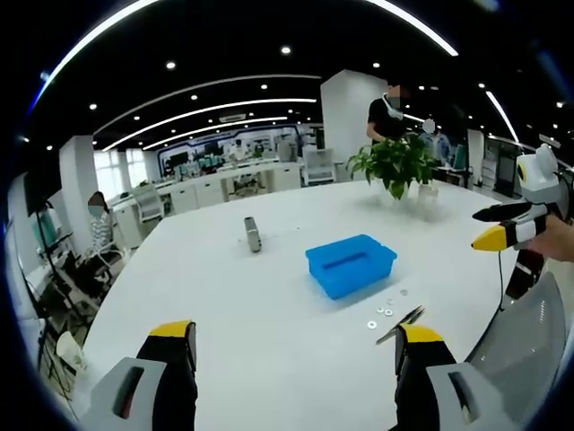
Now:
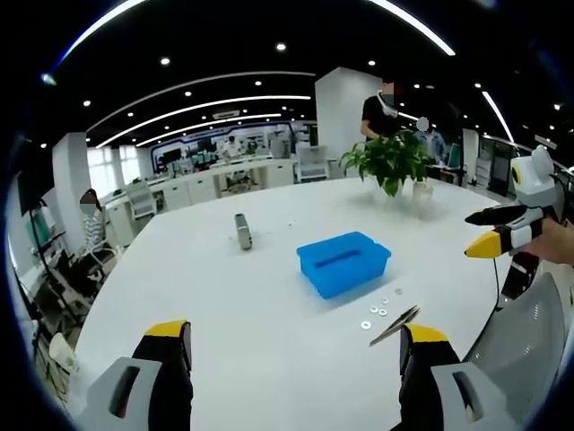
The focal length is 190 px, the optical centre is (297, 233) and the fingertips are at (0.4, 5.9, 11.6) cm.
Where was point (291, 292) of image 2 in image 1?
[298, 294]
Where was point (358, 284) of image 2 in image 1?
[365, 285]
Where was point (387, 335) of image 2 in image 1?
[392, 334]
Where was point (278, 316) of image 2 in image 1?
[286, 316]
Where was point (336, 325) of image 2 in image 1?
[343, 325]
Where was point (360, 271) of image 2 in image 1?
[367, 273]
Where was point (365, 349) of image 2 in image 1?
[370, 349]
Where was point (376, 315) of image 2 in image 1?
[382, 315]
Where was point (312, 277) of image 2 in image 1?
[320, 278]
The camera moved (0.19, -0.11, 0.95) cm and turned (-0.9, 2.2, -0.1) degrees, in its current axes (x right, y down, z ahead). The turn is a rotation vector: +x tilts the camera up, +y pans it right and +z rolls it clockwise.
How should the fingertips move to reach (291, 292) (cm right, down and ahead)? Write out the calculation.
In image 1: (298, 294)
Lens distortion: small
With the camera's turn undone = (298, 294) rotated by (0.9, -2.2, 0.1) degrees = (291, 291)
Shift in y = 291 - 292 = -1 px, too small to triangulate
Depth ≈ 35.5 cm
Right of the camera ≈ -1.2 cm
Down from the camera ≈ 11.4 cm
Offset = (right, down, depth) - fingertips = (-1.2, 11.4, 35.5) - (0.4, 5.9, 11.6) = (-1.6, 5.5, 23.9) cm
If I closed now, would that point be between the fingertips? no
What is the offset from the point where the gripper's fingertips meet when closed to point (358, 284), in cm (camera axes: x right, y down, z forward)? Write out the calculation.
In image 1: (365, 285)
Lens distortion: small
With the camera's turn undone = (365, 285) rotated by (0.9, -2.2, 0.1) degrees = (357, 281)
Shift in y = 281 - 284 = -3 px, too small to triangulate
Depth ≈ 35.0 cm
Right of the camera ≈ 12.0 cm
Down from the camera ≈ 10.0 cm
Offset = (right, down, depth) - fingertips = (12.0, 10.0, 35.0) - (0.4, 5.9, 11.6) = (11.6, 4.1, 23.4) cm
If I closed now, would that point be between the fingertips? no
